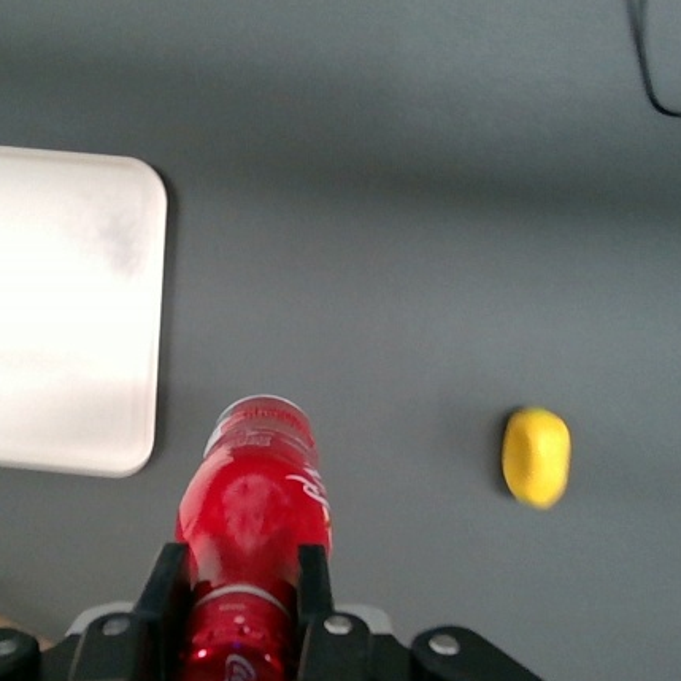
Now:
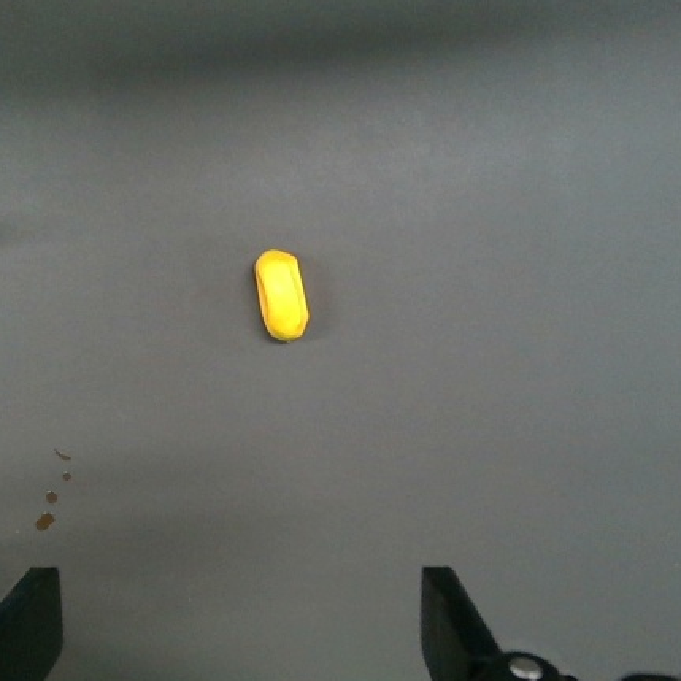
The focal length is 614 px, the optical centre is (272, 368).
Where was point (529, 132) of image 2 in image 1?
out of view
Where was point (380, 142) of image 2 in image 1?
[673, 313]
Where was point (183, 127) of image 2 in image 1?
[469, 257]
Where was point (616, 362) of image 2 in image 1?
out of view
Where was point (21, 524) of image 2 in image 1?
hidden
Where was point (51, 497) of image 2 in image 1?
hidden
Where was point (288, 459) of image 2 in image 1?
[482, 612]
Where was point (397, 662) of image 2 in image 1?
out of view
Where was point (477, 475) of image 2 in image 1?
[672, 665]
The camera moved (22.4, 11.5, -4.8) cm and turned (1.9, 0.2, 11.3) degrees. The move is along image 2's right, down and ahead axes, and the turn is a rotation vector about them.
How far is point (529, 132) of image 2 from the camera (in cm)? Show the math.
Same point in image 1: out of view, so can't triangulate
Estimated depth ≈ 56.7 cm
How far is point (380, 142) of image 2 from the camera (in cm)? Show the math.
Same point in image 1: (673, 313)
Lens distortion: small
Corrected for the turn = (673, 313) rotated by (-1.9, -0.2, -11.3) degrees = (652, 257)
Parallax in x = 652 - 380 = 272 px
Pixels from centre = 652 - 272 = 380 px
Depth = (focal length × move right - pixels from centre × move ahead) / parallax = (614 × 22.4 - 380 × (-4.8)) / 272 = (13753.6 - (-1824)) / 272 = 15577.6 / 272 = 57.3 cm
